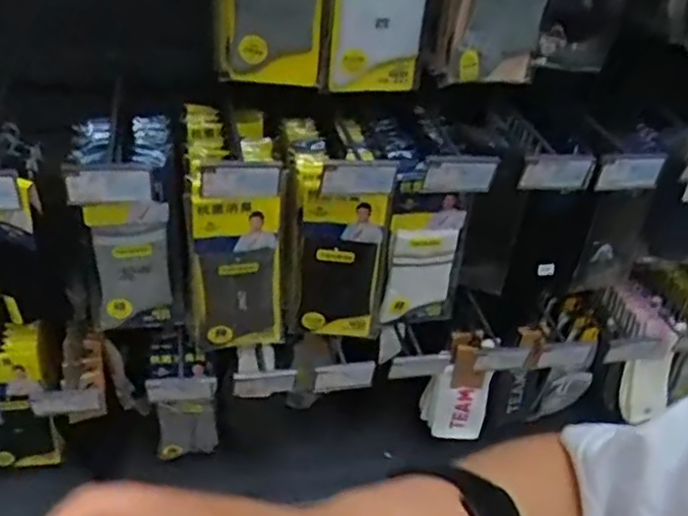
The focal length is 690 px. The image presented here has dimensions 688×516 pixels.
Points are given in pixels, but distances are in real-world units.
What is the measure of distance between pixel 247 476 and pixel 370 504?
94.9cm

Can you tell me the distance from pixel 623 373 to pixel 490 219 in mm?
424

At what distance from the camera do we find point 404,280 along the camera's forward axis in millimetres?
921

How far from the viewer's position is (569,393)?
1215mm

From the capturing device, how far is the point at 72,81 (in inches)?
32.67

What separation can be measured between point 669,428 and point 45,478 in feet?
3.293

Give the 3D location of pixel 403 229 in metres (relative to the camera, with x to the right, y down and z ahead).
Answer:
(0.076, -0.037, 0.869)

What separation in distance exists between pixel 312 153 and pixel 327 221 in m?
0.092

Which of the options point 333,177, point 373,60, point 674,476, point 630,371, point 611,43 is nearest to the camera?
point 674,476

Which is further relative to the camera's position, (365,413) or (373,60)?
(365,413)

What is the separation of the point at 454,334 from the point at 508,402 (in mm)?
206

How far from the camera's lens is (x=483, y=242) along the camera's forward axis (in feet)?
3.417

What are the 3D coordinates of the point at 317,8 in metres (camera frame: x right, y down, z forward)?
(-0.027, -0.253, 0.695)

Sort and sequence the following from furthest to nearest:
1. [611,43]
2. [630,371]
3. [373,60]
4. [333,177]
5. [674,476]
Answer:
1. [630,371]
2. [611,43]
3. [373,60]
4. [333,177]
5. [674,476]

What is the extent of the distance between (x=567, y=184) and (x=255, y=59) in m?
0.382

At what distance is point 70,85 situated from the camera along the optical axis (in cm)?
83.4

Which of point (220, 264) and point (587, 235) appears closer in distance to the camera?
point (220, 264)

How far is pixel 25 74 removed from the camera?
82.5cm

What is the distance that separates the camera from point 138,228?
0.832 m

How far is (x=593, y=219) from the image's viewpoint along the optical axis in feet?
3.365

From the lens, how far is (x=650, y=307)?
1.223 meters

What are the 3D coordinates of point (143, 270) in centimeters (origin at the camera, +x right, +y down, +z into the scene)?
(-24.3, 1.5, 83.5)
